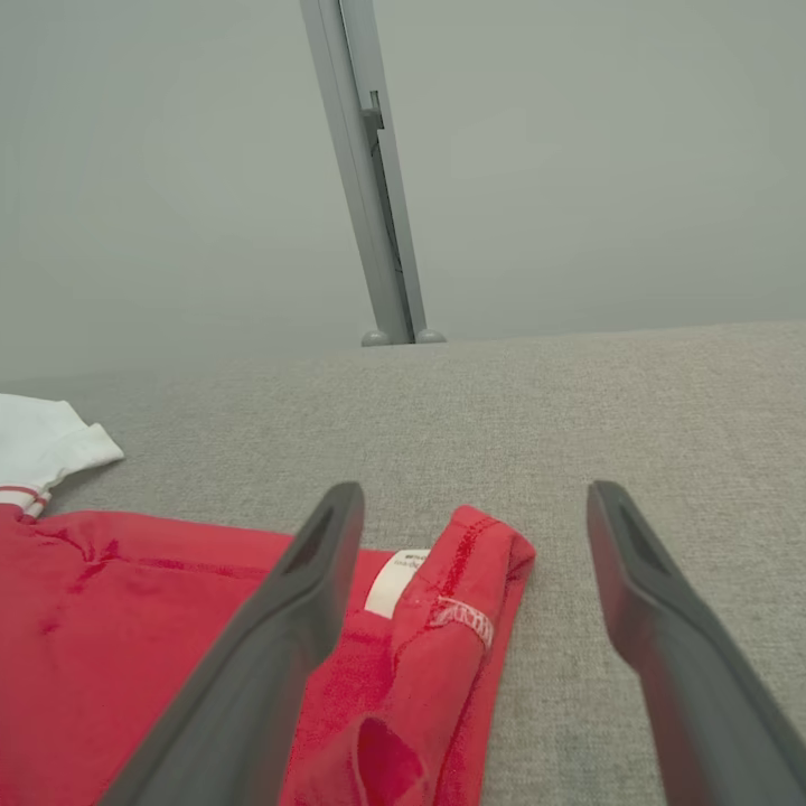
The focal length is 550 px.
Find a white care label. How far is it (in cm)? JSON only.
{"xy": [394, 574], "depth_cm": 17.9}
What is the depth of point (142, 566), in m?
0.20
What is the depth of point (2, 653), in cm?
17.5
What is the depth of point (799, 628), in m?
0.17
